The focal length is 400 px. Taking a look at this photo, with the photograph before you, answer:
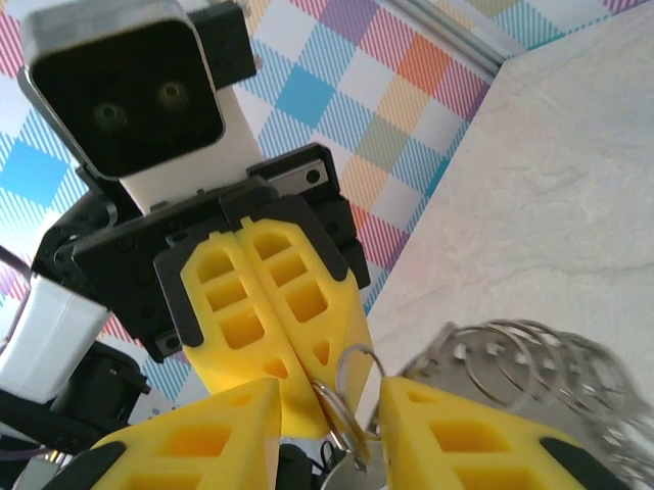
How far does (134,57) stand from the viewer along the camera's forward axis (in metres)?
0.103

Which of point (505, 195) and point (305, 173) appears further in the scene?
point (505, 195)

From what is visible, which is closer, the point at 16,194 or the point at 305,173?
the point at 305,173

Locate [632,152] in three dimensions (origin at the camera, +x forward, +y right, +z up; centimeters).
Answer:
(41.2, 32.1, 9.7)

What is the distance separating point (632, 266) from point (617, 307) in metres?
0.040

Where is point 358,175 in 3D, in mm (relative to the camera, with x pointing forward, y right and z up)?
(796, 71, 141)

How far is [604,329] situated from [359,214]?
0.509 metres

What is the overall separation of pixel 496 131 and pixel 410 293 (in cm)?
30.7

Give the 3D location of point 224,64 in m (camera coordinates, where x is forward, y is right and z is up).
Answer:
(0.123, -0.030, 0.056)

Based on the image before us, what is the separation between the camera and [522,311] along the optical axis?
445 mm

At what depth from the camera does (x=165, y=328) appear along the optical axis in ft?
0.529

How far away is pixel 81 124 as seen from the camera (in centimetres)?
10.8

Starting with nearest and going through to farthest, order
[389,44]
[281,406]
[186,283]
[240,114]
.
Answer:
[281,406] < [186,283] < [240,114] < [389,44]

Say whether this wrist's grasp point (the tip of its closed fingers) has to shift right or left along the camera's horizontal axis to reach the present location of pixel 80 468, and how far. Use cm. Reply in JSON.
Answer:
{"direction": "left", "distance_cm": 3.6}

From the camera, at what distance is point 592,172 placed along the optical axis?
0.445 meters

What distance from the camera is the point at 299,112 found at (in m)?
0.752

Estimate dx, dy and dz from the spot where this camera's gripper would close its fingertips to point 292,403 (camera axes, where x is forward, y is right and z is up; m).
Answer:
(0.004, -0.009, -0.003)

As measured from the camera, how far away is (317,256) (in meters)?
0.119

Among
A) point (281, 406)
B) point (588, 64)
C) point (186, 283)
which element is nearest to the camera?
point (281, 406)

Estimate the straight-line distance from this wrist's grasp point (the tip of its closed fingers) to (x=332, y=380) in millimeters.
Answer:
6

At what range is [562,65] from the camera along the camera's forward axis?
58.3 centimetres

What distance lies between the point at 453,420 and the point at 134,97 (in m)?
0.111

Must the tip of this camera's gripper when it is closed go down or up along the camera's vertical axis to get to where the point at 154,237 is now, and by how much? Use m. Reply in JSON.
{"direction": "up", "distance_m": 0.038}

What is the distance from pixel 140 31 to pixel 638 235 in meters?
0.430

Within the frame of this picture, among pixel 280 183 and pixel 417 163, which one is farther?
pixel 417 163

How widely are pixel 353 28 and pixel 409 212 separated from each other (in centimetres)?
37.1

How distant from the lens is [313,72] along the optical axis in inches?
29.33
